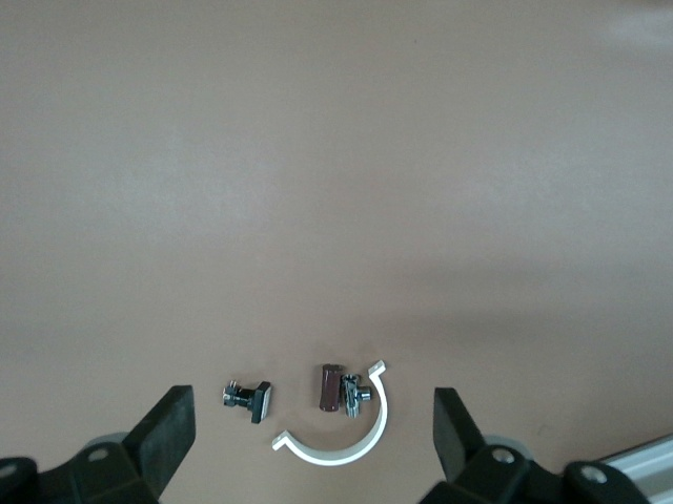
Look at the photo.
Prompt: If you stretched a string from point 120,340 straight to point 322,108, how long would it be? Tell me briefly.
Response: Roughly 43.7 cm.

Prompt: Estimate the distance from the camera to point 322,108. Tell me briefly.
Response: Approximately 56.8 cm.

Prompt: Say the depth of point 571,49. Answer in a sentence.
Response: The depth is 57.8 cm.

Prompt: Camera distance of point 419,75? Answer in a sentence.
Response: I'd estimate 57.0 cm.

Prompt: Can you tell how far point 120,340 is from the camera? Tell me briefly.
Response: Looks like 58.0 cm.

